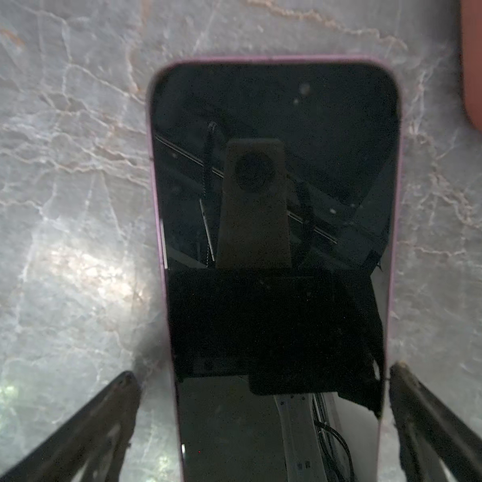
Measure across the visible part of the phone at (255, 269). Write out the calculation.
True size ≈ 7.7 cm
Endpoints: (164, 269), (392, 269)
Size in the image = 392 - 164 = 228 px
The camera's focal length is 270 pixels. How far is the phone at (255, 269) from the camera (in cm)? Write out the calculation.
Distance from the camera = focal length * true size / size in the image = 270 * 7.7 / 228 = 9.1 cm
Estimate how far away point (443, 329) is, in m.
0.099
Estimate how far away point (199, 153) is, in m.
0.084
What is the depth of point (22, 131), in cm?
8.2
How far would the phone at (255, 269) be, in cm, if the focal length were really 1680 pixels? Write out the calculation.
Distance from the camera = focal length * true size / size in the image = 1680 * 7.7 / 228 = 56.7 cm
